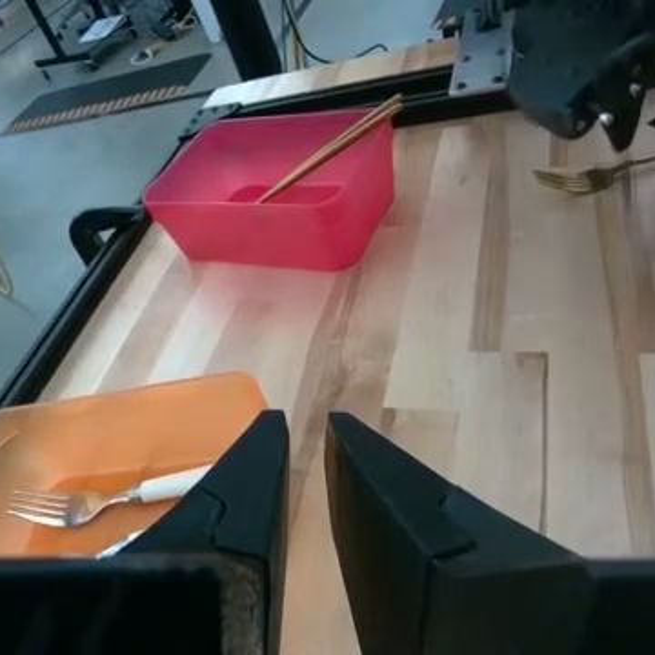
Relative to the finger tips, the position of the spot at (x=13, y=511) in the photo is lower.
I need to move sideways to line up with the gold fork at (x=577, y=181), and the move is 0.222 m right.
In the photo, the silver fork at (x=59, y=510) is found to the left of the gripper.
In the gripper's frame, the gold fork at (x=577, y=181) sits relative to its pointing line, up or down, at 0.014 m up.
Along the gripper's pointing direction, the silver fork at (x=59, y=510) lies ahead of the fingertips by 0.206 m.
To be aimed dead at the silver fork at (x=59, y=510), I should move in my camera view down.
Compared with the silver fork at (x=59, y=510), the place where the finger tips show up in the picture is higher.
